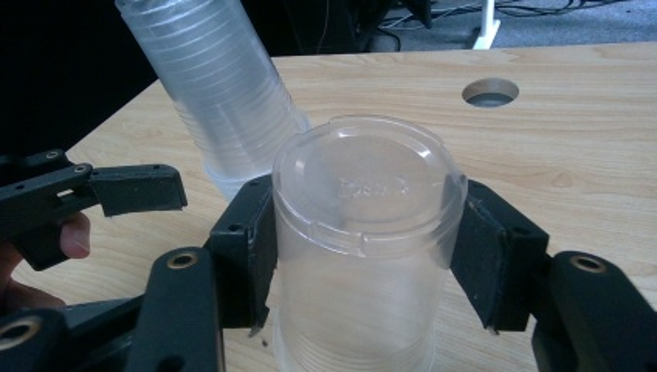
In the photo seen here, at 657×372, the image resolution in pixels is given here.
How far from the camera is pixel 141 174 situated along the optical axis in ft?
0.534

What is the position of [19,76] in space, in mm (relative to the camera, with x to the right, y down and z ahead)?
(-702, -247, 762)

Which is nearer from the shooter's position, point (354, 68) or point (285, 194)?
point (285, 194)

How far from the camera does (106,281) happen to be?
0.291 metres

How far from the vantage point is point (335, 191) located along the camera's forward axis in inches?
3.39

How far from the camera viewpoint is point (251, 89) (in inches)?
6.52

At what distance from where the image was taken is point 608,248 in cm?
19.7

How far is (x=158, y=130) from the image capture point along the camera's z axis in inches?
18.22

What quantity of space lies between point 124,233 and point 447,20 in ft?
6.194

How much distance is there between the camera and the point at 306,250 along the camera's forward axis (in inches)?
3.20

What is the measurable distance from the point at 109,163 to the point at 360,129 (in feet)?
1.451

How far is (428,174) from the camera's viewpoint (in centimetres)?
8.9

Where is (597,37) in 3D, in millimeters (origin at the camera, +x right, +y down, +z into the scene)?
(1056, -577, 1311)

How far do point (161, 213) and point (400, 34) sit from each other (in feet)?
5.787

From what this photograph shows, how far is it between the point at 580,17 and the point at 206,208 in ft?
5.918

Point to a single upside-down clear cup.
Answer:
[364,225]

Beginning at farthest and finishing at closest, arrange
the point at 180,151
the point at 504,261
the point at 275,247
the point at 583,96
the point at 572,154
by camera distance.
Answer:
the point at 180,151 > the point at 583,96 > the point at 572,154 > the point at 275,247 > the point at 504,261

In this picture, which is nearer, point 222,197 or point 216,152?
point 216,152
